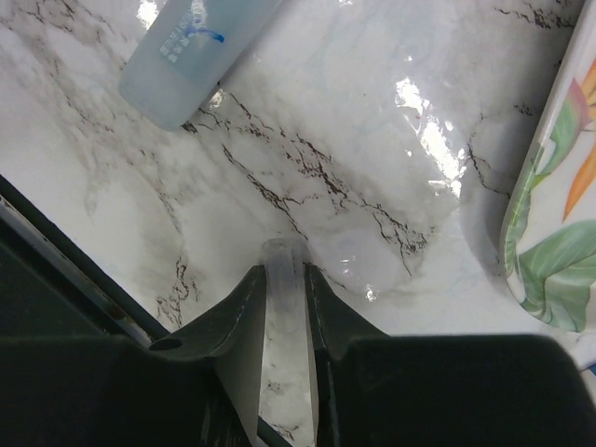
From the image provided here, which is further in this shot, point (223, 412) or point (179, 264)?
point (179, 264)

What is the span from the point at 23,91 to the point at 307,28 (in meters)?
0.10

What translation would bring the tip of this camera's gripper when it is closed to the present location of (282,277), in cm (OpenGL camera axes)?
(-0.1, -0.2, -0.4)

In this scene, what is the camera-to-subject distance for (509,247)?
12.4 centimetres

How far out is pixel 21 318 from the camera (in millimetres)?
166

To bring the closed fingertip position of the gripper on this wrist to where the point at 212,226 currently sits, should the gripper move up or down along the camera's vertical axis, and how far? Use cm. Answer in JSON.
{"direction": "up", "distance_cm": 1.9}

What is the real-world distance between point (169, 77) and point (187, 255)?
0.07m

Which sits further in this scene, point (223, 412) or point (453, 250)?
point (453, 250)

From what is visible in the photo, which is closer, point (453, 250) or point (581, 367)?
point (453, 250)

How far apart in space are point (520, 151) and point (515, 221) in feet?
0.09

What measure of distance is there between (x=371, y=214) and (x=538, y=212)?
6.1 cm

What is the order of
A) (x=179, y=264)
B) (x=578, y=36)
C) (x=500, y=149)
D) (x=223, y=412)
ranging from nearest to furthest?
(x=223, y=412), (x=578, y=36), (x=500, y=149), (x=179, y=264)

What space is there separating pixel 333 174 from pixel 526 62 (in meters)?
0.07

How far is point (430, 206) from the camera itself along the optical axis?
0.14 metres

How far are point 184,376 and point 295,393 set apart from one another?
0.15 m

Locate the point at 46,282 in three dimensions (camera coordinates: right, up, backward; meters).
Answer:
(-0.112, -0.025, -0.159)

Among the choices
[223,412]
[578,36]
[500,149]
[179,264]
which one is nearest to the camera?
[223,412]

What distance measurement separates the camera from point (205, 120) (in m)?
0.13

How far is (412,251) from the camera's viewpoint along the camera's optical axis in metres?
0.15

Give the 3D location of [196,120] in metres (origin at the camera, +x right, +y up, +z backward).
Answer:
(-0.036, 0.036, -0.126)

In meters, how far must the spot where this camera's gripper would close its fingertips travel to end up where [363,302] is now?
0.04

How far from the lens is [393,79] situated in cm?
11.9

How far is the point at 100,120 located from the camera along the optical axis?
12.7 centimetres

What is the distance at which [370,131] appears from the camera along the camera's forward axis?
0.13 metres

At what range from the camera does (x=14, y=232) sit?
0.15 meters

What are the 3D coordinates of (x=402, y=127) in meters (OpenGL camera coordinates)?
(0.035, 0.034, -0.126)

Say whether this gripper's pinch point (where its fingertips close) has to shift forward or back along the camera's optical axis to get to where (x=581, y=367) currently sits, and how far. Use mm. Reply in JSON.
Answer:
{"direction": "forward", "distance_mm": 22}
